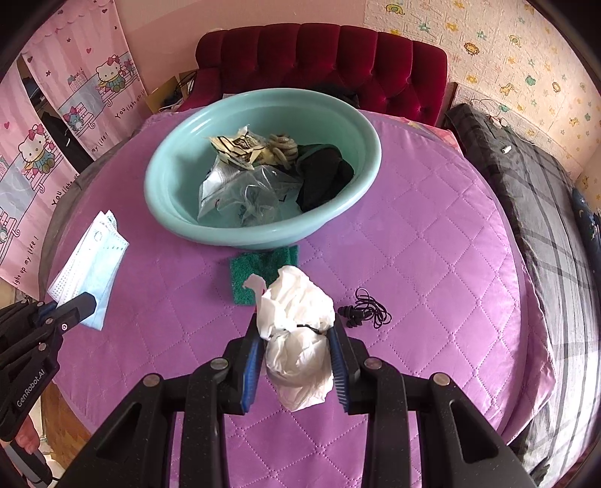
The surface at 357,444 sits 17.1 cm from the camera.
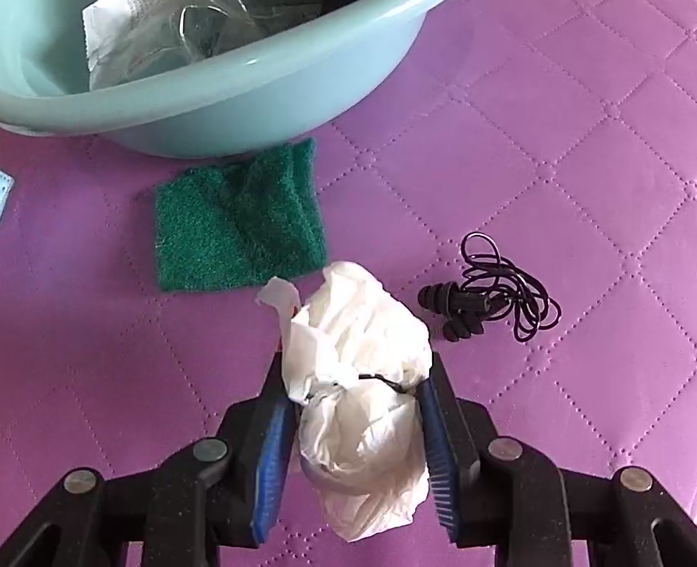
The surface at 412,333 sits 10.6 cm from the camera.
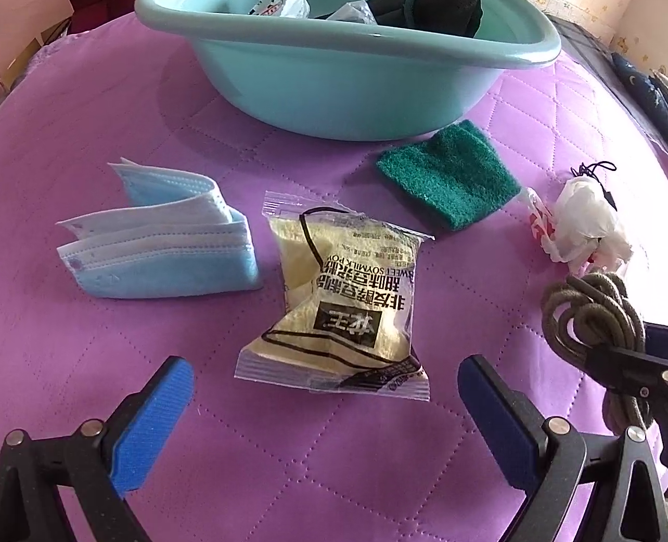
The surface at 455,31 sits 17.0 cm from the camera.
